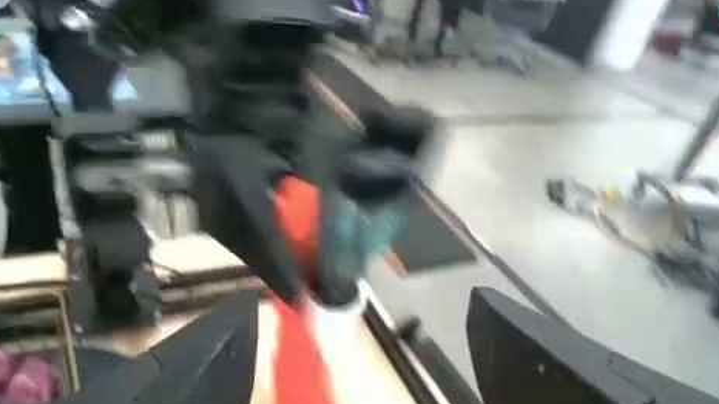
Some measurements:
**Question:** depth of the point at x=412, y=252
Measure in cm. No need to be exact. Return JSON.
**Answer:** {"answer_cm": 253}

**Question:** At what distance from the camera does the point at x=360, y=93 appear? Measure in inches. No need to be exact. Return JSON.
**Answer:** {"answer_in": 161}

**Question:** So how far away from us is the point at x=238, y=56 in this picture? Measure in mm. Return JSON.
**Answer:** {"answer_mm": 229}

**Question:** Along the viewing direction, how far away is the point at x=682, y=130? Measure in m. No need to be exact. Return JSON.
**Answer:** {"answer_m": 4.89}

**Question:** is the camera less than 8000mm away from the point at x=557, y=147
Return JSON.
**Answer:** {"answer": true}

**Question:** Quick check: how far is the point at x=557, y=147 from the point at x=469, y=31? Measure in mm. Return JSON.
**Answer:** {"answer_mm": 2049}

